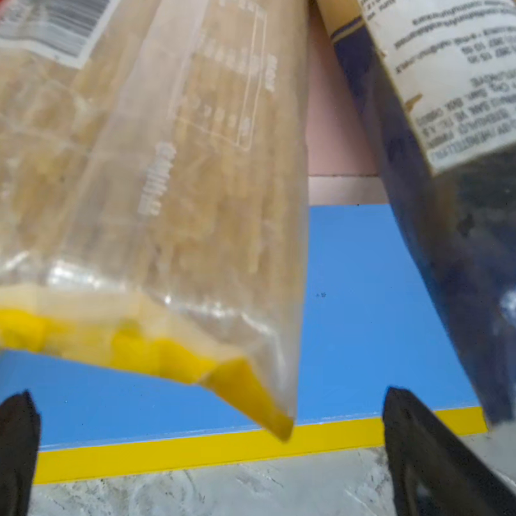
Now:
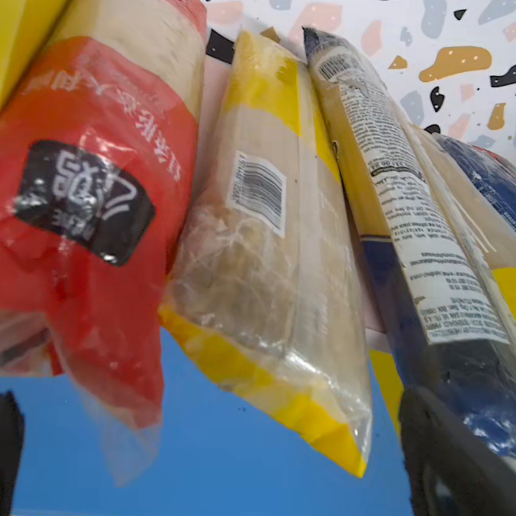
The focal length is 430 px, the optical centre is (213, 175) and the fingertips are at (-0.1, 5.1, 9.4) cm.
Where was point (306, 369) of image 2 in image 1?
[100, 290]
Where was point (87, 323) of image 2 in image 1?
out of view
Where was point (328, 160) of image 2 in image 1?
out of view
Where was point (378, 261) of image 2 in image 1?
[354, 66]
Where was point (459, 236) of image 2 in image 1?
out of view
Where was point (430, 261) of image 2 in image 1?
[430, 29]
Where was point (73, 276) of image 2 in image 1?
out of view
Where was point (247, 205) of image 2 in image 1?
[9, 34]
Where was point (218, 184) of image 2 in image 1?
out of view
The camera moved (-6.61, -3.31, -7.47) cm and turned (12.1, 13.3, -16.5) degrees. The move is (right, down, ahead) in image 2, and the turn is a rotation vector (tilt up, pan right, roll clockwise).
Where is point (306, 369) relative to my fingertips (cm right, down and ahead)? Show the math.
Same point in image 1: (100, 290)
Lens distortion: small
Corrected for the turn = (100, 290) rotated by (-12.1, -13.3, 16.5) degrees = (-79, 351)
Shift in x = -79 - 306 = -385 px
Pixels from centre = -79 - 213 = -292 px
Depth = (focal length × move right - pixels from centre × move ahead) / shift = (430 × (-6.61) - (-292) × (-7.47)) / (-385) = (-2842.3 - 2181.24) / (-385) = -5023.54 / (-385) = 13.0 cm
Right of the camera ≈ 2.8 cm
Down from the camera ≈ 5.5 cm
Offset = (right, down, depth) - fingertips = (2.8, 5.5, 13.0) - (-0.1, 5.1, 9.4) = (2.9, 0.4, 3.6) cm
Would closing now pinch that exact spot? no
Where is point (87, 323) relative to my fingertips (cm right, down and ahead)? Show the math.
Same point in image 1: out of view, so can't triangulate
Depth by eye ≈ 9.9 cm
Right of the camera ≈ -2.9 cm
Down from the camera ≈ 3.2 cm
Offset = (right, down, depth) - fingertips = (-2.9, 3.2, 9.9) - (-0.1, 5.1, 9.4) = (-2.8, -1.9, 0.5) cm
Would closing now pinch that exact spot? maybe
